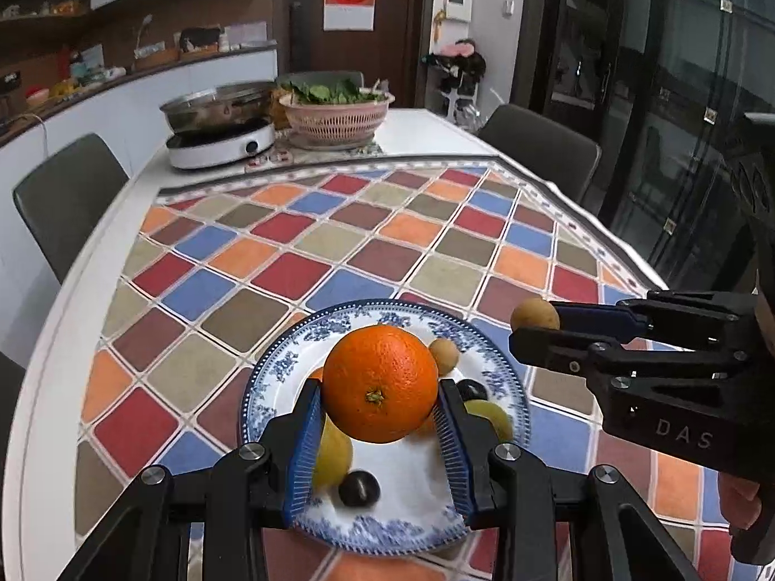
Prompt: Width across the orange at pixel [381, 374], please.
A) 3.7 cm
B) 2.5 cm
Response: A) 3.7 cm

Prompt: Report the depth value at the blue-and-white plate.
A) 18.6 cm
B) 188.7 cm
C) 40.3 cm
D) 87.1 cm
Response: A) 18.6 cm

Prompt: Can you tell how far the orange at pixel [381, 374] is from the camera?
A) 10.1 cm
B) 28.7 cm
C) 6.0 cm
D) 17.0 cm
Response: A) 10.1 cm

